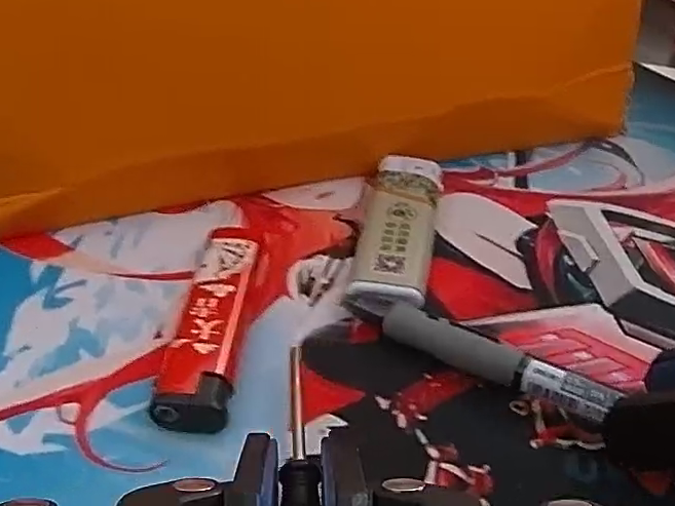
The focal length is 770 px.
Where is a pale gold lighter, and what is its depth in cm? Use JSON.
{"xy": [395, 234], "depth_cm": 24.6}
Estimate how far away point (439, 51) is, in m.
0.271
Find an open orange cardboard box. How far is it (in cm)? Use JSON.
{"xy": [266, 49], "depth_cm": 24.9}
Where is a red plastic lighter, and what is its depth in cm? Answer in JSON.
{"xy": [210, 338], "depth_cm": 20.4}
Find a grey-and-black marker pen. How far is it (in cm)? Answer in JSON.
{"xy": [472, 353], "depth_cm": 20.4}
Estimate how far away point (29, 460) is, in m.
0.181
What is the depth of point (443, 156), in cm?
30.2
